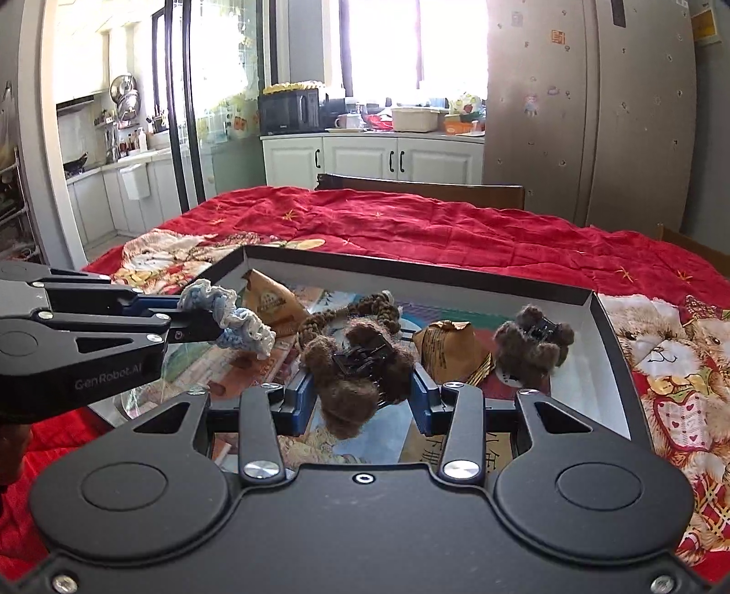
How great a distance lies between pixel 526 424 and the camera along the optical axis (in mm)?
70

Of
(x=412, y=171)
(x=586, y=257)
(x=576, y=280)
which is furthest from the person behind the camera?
(x=412, y=171)

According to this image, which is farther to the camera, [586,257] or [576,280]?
[586,257]

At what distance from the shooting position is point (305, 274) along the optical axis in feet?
0.999

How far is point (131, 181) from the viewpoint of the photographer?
230.6 cm

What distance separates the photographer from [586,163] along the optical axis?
1.026 meters

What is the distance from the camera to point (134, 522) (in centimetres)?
3.4

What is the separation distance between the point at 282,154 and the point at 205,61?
806 mm

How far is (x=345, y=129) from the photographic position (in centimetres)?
176.5

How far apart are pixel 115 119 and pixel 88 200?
3.227 feet

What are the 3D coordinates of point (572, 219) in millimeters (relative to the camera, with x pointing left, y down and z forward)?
(-831, -268, 1142)

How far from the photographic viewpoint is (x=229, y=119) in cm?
185.7

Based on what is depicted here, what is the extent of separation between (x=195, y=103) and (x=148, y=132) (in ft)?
6.686

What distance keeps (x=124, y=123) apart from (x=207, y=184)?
2268mm

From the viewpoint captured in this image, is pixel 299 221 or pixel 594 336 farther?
pixel 299 221

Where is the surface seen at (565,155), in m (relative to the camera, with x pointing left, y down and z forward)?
(-0.770, -0.500, 1.051)

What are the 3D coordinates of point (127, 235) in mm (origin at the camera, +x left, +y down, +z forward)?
(2418, -534, 2877)

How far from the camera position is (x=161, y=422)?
70 mm

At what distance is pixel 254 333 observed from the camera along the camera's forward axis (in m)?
0.180

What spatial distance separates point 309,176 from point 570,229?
69.22 inches

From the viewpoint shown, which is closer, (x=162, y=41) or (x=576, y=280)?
(x=576, y=280)

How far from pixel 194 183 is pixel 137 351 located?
1959mm

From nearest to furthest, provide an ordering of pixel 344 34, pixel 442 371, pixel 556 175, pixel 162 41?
pixel 442 371 < pixel 556 175 < pixel 344 34 < pixel 162 41
